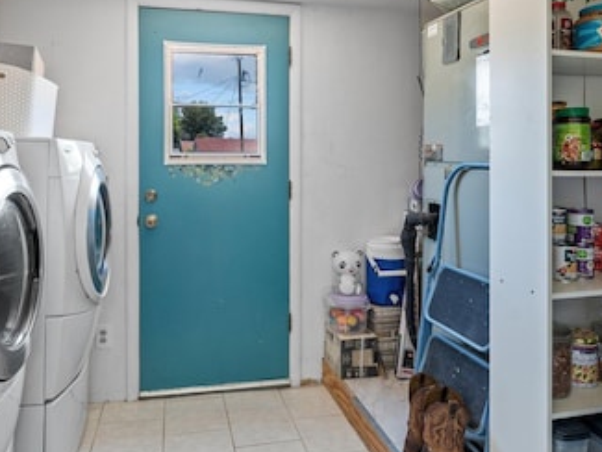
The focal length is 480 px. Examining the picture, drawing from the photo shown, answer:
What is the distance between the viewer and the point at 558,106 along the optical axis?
1.64 m

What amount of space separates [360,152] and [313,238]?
0.57 m

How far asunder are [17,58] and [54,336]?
114 centimetres

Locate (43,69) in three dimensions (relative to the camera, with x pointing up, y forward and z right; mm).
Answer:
(728, 2058, -1198)

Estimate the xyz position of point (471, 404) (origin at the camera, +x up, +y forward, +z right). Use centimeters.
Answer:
(-65, 195, 63)

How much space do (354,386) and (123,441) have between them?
1138 millimetres

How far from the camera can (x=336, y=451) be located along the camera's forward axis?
2.25 meters

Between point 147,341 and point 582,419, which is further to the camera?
point 147,341

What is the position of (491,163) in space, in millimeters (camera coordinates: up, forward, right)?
(231, 1715, 665)

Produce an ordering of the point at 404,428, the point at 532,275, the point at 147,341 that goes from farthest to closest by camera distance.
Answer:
1. the point at 147,341
2. the point at 404,428
3. the point at 532,275

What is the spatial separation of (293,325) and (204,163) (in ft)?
3.43

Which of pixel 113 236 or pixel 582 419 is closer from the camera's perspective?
pixel 582 419

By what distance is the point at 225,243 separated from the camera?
2.65m

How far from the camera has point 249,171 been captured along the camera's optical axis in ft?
8.66

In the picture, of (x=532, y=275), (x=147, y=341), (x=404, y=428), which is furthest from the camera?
(x=147, y=341)

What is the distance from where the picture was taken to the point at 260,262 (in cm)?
273

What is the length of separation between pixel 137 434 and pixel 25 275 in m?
1.21

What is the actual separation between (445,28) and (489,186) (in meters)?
0.81

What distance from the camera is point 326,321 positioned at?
2874 mm

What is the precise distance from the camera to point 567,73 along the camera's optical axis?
1750mm

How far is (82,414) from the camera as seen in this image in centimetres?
220

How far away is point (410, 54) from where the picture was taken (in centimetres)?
282

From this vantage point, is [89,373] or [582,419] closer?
[582,419]
